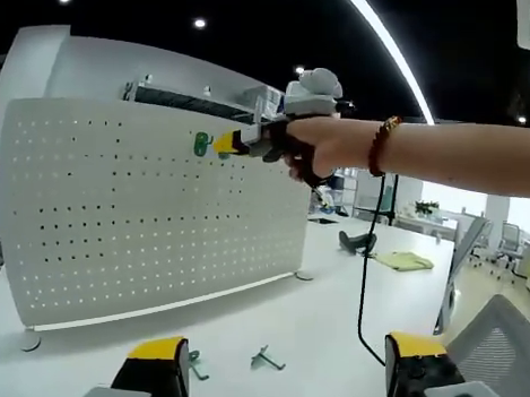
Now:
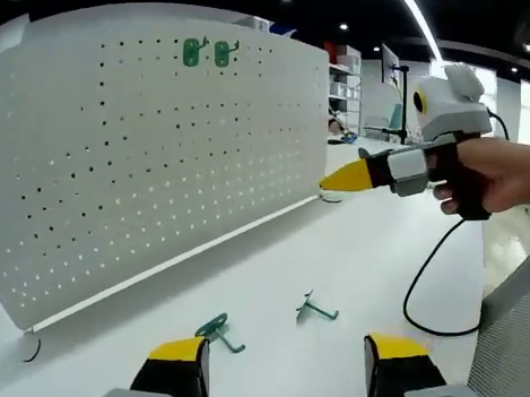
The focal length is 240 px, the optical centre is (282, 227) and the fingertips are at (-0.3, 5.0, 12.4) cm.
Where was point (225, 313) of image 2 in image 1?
[197, 350]
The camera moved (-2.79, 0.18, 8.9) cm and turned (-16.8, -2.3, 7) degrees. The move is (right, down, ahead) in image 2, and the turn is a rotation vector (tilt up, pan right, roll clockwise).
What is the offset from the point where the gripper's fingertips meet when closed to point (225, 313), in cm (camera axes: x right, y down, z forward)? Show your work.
Match in image 1: (197, 350)
Lens distortion: too large to triangulate
Depth by eye: about 24.4 cm
Right of the camera: about -6.2 cm
Down from the camera: about 9.3 cm
Offset = (right, down, depth) - fingertips = (-6.2, 9.3, 24.4) - (-0.3, 5.0, 12.4) = (-5.9, 4.3, 12.0) cm
Between the fingers? no
